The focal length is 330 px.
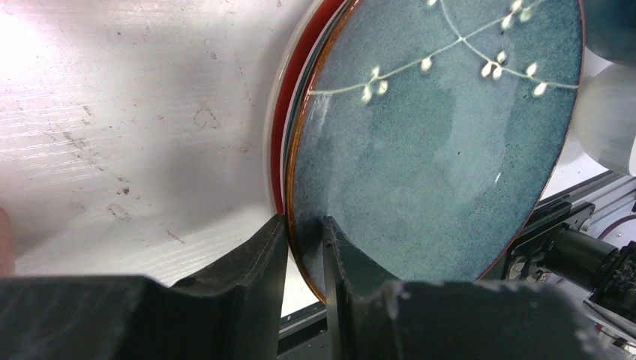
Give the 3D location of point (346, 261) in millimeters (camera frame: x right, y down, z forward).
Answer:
(8, 21, 90)

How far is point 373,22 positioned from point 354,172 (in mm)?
69

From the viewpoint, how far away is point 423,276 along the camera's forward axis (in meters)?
0.217

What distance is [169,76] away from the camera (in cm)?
14.0

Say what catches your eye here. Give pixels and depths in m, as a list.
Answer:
- teal plate (435,143): 0.191 m

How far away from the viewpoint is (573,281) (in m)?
0.391

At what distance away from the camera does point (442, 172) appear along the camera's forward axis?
0.665 feet

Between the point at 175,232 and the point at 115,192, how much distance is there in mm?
35

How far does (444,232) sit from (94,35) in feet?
0.713

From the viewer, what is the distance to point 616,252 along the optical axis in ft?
1.218

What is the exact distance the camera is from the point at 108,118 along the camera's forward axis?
0.441 ft

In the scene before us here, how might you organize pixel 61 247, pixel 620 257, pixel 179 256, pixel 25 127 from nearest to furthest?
1. pixel 25 127
2. pixel 61 247
3. pixel 179 256
4. pixel 620 257

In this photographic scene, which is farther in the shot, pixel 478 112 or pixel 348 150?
pixel 478 112

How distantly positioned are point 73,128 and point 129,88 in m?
0.027

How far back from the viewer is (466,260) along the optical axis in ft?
0.754

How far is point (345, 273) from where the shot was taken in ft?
0.262

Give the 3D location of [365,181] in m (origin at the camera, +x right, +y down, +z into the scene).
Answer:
(0.026, -0.002, 0.173)

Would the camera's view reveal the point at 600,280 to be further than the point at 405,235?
Yes
